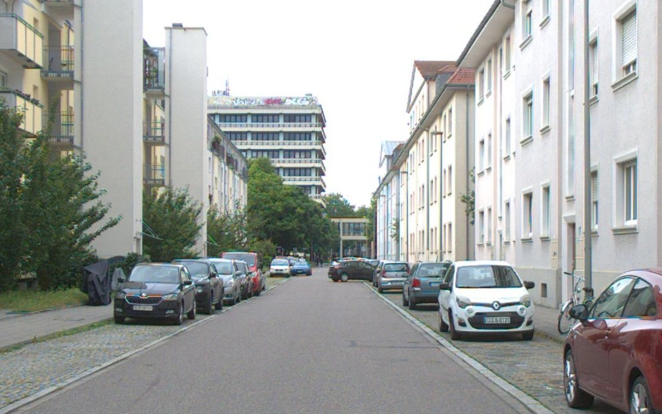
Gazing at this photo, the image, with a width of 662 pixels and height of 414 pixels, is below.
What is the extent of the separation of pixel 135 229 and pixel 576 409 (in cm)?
3705

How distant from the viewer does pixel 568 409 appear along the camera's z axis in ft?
33.2

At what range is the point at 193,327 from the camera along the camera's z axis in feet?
78.9

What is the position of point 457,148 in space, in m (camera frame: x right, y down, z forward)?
(6.77, -2.99, 54.75)

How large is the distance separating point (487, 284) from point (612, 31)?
6915 millimetres

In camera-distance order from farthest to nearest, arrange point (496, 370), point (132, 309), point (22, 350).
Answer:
point (132, 309) > point (22, 350) > point (496, 370)

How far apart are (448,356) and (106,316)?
12.8m

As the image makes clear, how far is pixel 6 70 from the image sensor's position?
42416mm

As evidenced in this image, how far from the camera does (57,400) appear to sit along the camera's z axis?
453 inches

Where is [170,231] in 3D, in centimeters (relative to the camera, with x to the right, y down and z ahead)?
(-844, 124, 5395)

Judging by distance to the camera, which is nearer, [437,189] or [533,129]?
[533,129]

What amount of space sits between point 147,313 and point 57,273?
12.1m

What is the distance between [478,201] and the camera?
4706cm

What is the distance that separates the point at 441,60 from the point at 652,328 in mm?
70957

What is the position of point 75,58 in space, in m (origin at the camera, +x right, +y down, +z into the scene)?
(-11.14, -6.17, 45.20)

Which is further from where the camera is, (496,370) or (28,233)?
(28,233)

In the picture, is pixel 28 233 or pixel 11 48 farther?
pixel 11 48

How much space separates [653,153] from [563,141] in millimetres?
8500

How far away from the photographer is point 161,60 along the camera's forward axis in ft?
229

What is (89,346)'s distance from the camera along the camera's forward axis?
18.5 m

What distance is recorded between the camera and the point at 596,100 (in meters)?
24.5

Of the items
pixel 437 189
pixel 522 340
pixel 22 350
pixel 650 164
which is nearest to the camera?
pixel 22 350

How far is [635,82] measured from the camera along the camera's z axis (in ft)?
70.2
